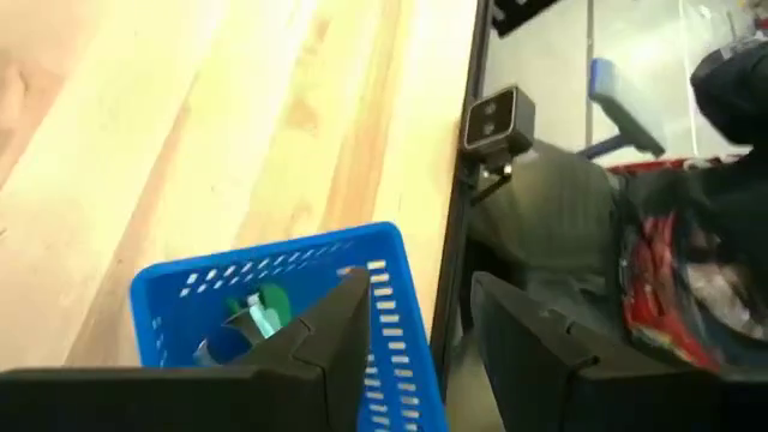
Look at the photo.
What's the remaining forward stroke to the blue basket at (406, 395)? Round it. Approximately 0.05 m.
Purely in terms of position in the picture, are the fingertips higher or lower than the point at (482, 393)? Higher.
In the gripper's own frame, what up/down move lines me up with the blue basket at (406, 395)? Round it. Down 0.09 m.
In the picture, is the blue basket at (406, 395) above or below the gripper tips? Below.
